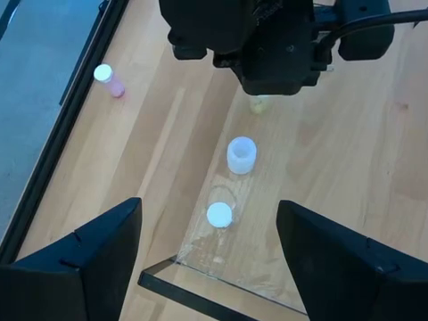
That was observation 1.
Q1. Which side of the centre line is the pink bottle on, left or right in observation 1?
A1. Left

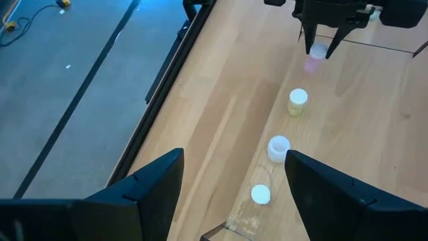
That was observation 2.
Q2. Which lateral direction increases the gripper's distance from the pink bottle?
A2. Left

